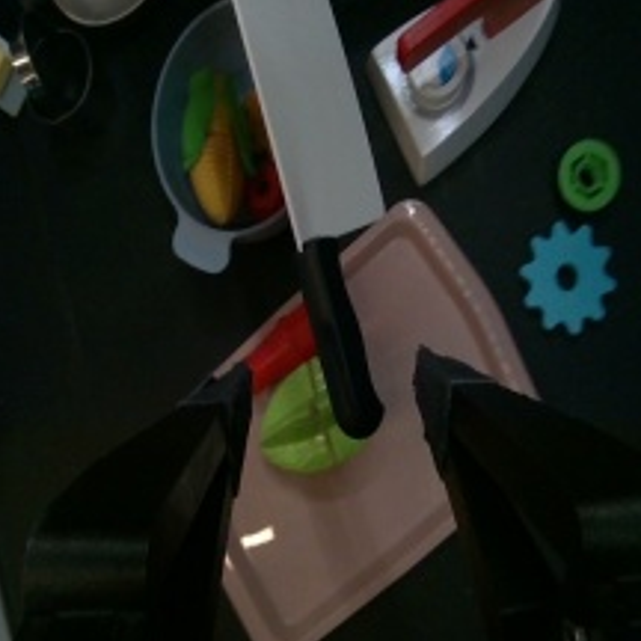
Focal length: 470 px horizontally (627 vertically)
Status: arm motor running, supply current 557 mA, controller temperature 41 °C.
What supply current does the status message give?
557 mA
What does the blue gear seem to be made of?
Plastic, by the look of it
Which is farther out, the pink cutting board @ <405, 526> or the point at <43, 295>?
The point at <43, 295>.
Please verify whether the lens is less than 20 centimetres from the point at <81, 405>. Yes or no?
No.
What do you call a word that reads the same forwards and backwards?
A palindrome
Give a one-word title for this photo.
Playthings
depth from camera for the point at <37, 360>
Approx. 35 centimetres.
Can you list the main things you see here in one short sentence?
There is a knife with a black handle, a pink tray with toy vegetables, a bowl of toy food, a toy iron, a blue gear and a green ring-shaped piece.
